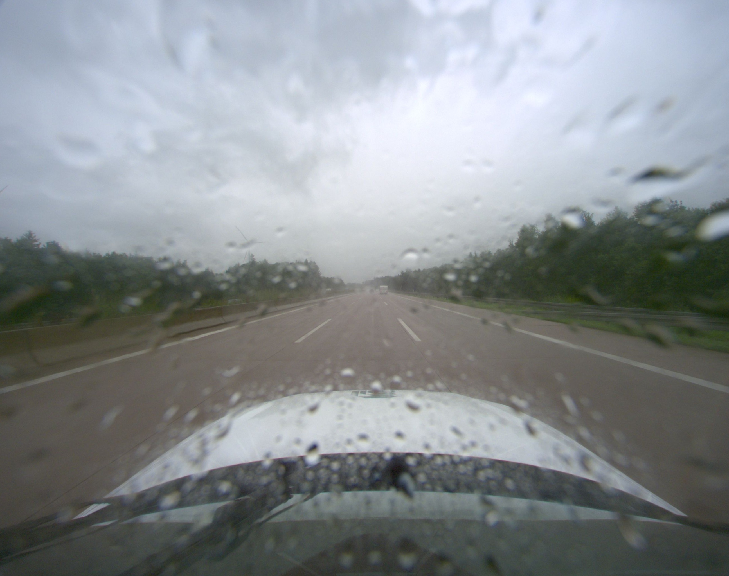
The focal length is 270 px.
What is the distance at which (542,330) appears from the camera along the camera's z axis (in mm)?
8869

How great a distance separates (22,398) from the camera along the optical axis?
12.9 feet

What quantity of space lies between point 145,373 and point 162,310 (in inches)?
235

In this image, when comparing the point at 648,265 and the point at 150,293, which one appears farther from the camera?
the point at 648,265

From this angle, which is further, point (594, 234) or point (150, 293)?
point (594, 234)

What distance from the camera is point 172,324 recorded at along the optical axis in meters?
9.57

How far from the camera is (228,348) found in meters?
7.21

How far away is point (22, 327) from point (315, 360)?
6.16 meters

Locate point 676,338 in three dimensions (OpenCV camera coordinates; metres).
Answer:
(8.19, 1.38, 7.28)

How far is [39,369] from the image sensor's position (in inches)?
219

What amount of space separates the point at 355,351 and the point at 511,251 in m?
58.4

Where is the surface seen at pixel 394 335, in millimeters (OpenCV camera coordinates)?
(799, 1564, 8734)

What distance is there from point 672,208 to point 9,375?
55.6 metres

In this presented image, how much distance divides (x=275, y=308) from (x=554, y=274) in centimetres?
4290

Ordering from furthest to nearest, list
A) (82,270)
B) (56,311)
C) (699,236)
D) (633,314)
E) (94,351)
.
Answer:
1. (82,270)
2. (699,236)
3. (633,314)
4. (56,311)
5. (94,351)

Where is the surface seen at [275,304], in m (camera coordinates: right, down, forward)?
(-6.74, 1.29, 19.62)

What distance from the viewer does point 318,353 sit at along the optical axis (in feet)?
21.1

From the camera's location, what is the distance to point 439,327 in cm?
1061

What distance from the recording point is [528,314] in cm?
1424

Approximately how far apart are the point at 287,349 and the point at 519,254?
55.3 meters

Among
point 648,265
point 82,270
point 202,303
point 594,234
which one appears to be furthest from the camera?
point 82,270

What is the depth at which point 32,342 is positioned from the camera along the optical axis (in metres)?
5.60

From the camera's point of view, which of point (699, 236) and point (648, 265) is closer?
point (699, 236)
